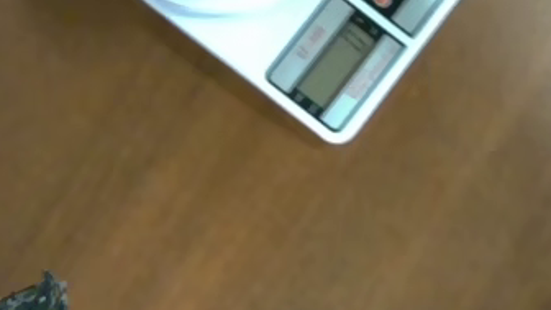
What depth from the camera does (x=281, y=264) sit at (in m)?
0.324

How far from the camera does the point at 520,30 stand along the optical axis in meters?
0.317

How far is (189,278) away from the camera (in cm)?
33.1

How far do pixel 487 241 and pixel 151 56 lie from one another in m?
0.238

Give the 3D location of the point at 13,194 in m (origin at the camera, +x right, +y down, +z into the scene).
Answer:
(-0.164, 0.024, 0.352)

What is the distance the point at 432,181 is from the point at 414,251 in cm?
4.3

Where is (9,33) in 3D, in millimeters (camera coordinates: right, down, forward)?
(-175, -81, 364)

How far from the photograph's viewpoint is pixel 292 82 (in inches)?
12.31

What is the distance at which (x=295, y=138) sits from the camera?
330mm

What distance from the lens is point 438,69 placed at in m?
0.321

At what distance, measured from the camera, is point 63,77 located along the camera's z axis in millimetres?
355

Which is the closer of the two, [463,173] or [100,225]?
[463,173]

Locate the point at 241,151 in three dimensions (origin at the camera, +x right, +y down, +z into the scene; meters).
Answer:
(-0.020, -0.002, 0.334)

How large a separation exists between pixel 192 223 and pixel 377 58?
15.1cm

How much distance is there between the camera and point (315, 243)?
32.2cm

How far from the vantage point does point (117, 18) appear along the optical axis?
0.354 meters

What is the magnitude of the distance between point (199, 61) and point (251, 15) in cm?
5.0

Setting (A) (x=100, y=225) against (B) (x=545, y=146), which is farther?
(A) (x=100, y=225)

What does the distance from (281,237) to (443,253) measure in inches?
3.84

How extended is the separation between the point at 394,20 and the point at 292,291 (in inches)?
6.80

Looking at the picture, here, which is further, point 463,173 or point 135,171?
point 135,171
